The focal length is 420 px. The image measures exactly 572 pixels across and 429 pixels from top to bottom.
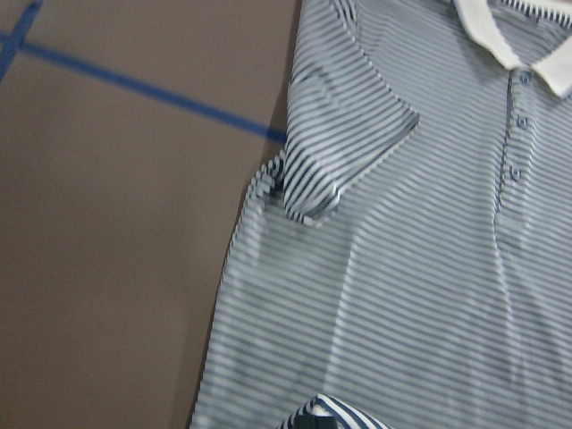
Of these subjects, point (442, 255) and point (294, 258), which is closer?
point (294, 258)

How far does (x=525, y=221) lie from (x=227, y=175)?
0.833ft

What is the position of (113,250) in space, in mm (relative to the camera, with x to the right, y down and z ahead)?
(-116, 23, 278)

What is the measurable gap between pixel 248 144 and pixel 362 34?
143 mm

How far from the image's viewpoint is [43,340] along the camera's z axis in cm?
25.9

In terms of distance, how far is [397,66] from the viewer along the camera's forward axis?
0.356 meters

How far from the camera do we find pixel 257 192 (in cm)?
30.3

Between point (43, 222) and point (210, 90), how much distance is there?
5.81 inches

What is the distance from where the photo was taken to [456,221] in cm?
34.1

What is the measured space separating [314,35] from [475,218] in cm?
20.2

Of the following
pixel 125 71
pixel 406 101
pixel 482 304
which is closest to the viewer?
pixel 125 71

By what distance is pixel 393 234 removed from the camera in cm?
32.3

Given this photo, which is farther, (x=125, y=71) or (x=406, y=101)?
(x=406, y=101)

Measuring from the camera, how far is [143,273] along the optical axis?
0.280 meters

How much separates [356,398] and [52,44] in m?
0.328

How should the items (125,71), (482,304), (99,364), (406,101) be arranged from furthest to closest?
1. (406,101)
2. (482,304)
3. (125,71)
4. (99,364)

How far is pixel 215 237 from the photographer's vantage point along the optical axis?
295 mm

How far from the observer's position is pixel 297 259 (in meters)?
0.302

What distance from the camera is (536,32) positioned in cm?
40.5

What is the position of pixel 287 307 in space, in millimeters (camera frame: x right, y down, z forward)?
(1, 64, 291)

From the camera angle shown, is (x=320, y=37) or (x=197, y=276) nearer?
(x=197, y=276)

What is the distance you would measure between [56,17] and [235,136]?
152 millimetres

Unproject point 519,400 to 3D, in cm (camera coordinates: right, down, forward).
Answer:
(17.9, 14.1, 31.8)
